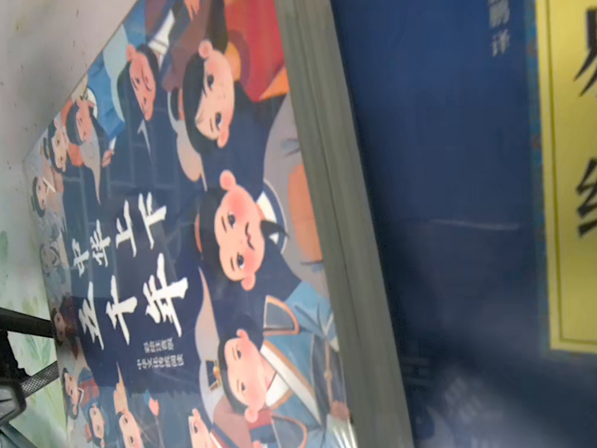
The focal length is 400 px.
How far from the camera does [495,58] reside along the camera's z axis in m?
0.098

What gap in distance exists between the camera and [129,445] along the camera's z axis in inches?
8.21

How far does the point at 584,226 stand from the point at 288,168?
0.072 metres

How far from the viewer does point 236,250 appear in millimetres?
132

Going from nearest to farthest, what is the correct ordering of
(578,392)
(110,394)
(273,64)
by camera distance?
1. (578,392)
2. (273,64)
3. (110,394)

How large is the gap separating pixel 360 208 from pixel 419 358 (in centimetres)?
4.5

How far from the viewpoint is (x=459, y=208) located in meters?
0.104

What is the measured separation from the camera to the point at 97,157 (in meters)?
0.210

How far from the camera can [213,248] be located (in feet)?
0.466

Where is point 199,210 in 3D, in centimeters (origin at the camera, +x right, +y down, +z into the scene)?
(-3.2, -0.3, 14.7)

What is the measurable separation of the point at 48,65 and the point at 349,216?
30.9cm

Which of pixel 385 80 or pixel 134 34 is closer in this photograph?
pixel 385 80

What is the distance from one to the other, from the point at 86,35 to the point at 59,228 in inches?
4.47

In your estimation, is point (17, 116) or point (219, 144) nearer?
point (219, 144)

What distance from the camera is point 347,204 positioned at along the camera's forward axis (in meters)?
0.114

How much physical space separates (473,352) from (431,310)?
1.6 centimetres

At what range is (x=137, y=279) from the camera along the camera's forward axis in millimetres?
188

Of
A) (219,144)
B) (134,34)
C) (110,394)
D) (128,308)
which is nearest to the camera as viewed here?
(219,144)

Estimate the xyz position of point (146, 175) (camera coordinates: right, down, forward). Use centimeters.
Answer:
(-5.8, -1.6, 17.5)

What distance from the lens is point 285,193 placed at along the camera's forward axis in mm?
113

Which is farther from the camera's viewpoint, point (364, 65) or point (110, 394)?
point (110, 394)

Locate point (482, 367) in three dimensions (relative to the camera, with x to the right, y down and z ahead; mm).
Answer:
(49, 36, 99)

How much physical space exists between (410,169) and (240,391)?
0.284ft
